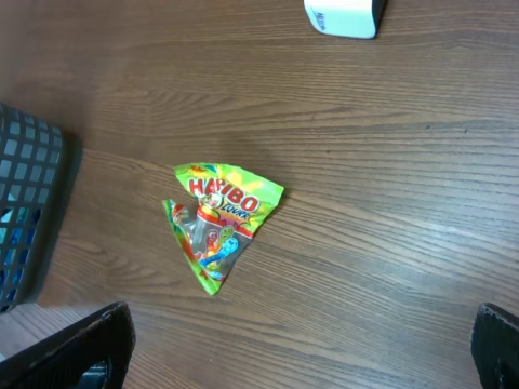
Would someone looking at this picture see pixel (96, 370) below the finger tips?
yes

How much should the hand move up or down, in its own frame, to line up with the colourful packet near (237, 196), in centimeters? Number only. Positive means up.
-11.1

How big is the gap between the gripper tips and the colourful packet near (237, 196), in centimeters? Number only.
34.5

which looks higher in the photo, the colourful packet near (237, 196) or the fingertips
the colourful packet near (237, 196)

